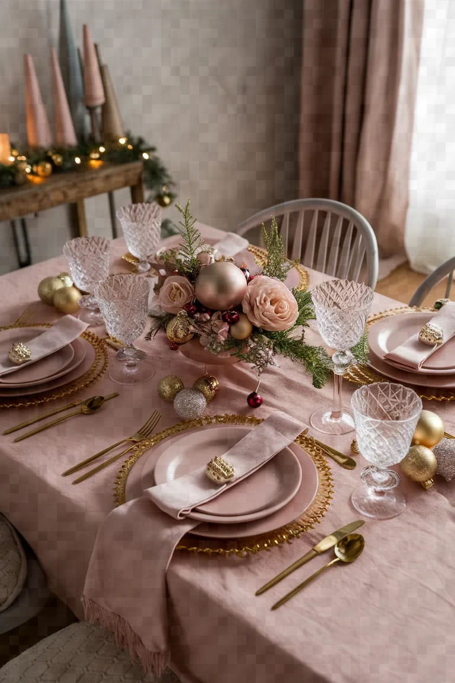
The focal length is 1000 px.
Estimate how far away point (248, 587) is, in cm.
133.8
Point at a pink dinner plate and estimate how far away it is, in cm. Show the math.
Position in the image: (243, 527)
Opposite edges: (127, 482), (311, 503)
Span in pixels = √((311 − 127)² + (503 − 482)²) = 185 px
True span ≈ 26.8 cm
Distance = focal length × true span ÷ span in pixels = 1000 × 26.8 ÷ 185 = 144.9 cm
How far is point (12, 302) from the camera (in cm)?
212.0
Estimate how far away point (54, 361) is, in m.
1.829
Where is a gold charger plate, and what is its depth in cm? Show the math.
Position in the image: (257, 539)
Opposite edges: (122, 466), (324, 513)
Span in pixels = √((324 − 122)² + (513 − 466)²) = 207 px
True span ≈ 30.0 cm
Distance = focal length × true span ÷ span in pixels = 1000 × 30.0 ÷ 207 = 144.9 cm
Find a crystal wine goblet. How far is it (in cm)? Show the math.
Position in the image: (339, 336)
Opposite edges: (332, 433), (345, 280)
Span in pixels = √((345 − 332)² + (433 − 280)²) = 154 px
True span ≈ 25.1 cm
Distance = focal length × true span ÷ span in pixels = 1000 × 25.1 ÷ 154 = 163.0 cm
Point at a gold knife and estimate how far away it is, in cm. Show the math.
Position in the image: (314, 552)
Opposite edges: (256, 594), (362, 519)
Span in pixels = √((362 − 256)² + (594 − 519)²) = 130 px
True span ≈ 18.1 cm
Distance = focal length × true span ÷ span in pixels = 1000 × 18.1 ÷ 130 = 139.2 cm
